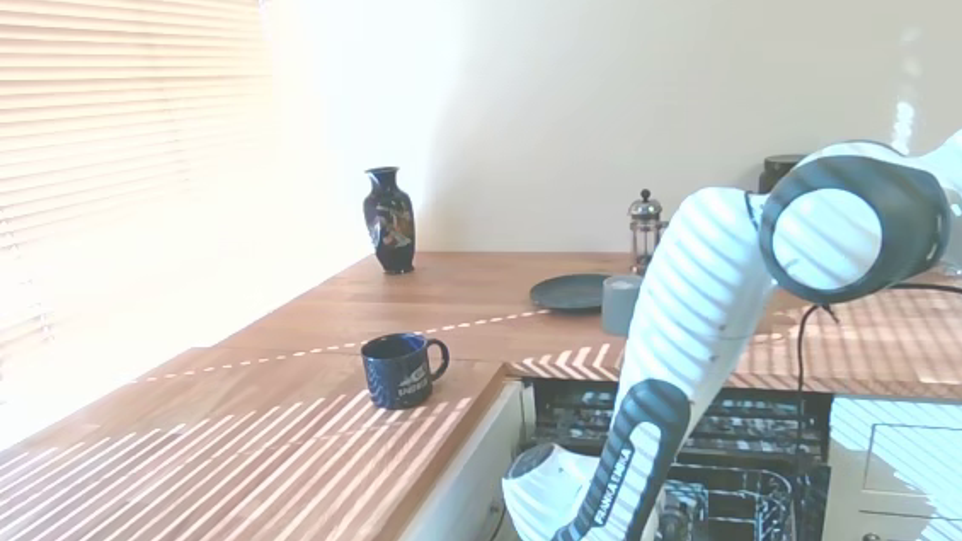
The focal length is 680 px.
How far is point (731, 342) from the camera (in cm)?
60.3
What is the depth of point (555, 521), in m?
0.751
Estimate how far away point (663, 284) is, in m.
0.603
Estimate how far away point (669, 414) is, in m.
0.594
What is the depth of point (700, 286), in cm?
57.9
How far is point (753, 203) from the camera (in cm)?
56.9
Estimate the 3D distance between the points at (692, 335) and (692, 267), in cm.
6.1
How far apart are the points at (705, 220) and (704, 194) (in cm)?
3.0
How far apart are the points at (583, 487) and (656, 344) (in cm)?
21.3
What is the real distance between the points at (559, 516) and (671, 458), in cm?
19.8
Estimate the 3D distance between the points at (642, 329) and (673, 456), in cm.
11.9
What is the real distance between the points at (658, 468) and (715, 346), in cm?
12.1
